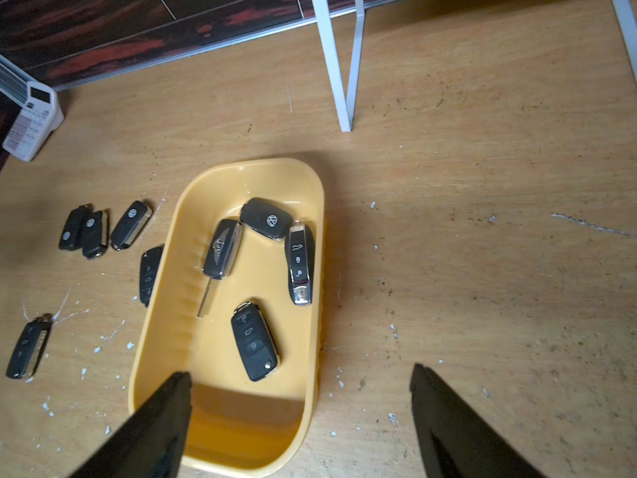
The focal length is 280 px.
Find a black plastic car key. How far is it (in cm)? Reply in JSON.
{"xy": [76, 220], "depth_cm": 43.3}
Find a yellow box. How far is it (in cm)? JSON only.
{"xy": [249, 423], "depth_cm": 26.1}
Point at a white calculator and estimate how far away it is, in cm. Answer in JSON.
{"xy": [40, 117], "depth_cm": 57.9}
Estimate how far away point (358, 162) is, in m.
0.333
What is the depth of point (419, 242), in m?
0.278
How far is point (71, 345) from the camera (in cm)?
36.2
